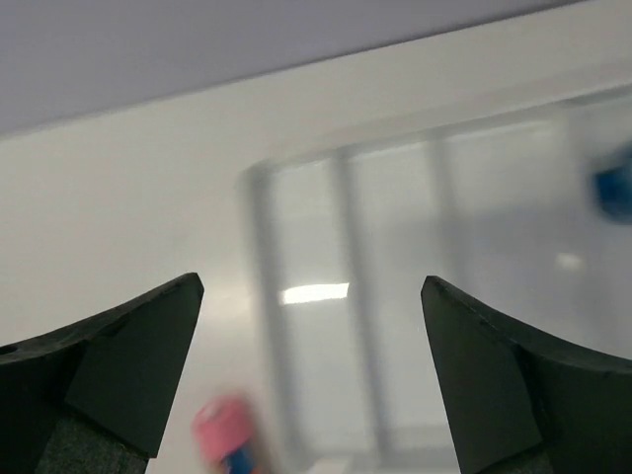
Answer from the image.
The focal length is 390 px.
1. Is point (400, 109) more than 20 centimetres from where the picture was taken?
yes
2. Compared with point (87, 136), is point (552, 21) closer to the camera?
yes
3. 10 centimetres: is point (582, 134) farther than that from the camera?
yes
4. Of point (82, 22) and point (298, 124), which sits deeper in the scene?
point (298, 124)
5. What depth would a depth sensor at the camera report for point (351, 198)? Roughly is fine. Say it as you would aloud.
thirty-five centimetres
6. How far is point (351, 198) located from point (298, 124)? Roughly is fine. Say it as you would aloud.
nine centimetres
7. what's the real distance point (582, 134) to point (400, 109)
Roughly is fine. Say it as you would aloud.
fifteen centimetres
